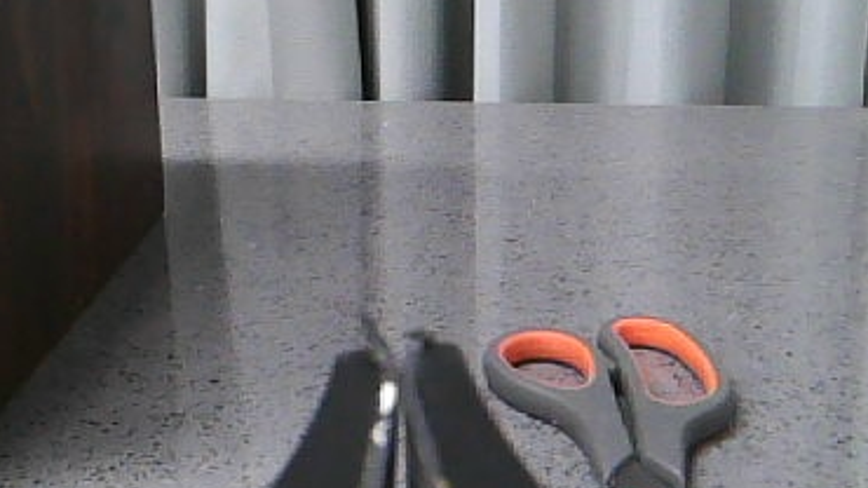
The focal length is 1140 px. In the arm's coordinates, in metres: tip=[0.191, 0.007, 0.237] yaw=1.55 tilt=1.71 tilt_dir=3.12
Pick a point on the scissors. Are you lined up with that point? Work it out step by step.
Scissors: pixel (634, 430)
Where the gripper would land, going straight down: below the image
Gap right in the image ~ 0.066 m
Gap up in the image ~ 0.205 m
Image right, in the arm's axes = (cos(yaw), sin(yaw)) = (cos(1.55), sin(1.55)) = (0.021, 1.000)
Image up, in the arm's axes = (-sin(yaw), cos(yaw)) = (-1.000, 0.021)
Move = gap right * image right + gap up * image up = 0.066 * (0.021, 1.000) + 0.205 * (-1.000, 0.021) = (-0.204, 0.070) m
New position = tip + move = (0.191, 0.007) + (-0.204, 0.070) = (-0.013, 0.077) m
Distance to move = sqrt((-0.204)**2 + 0.070**2) = 0.216 m
Lined up (within 0.02 m)? 0.216 >= 0.02, so no
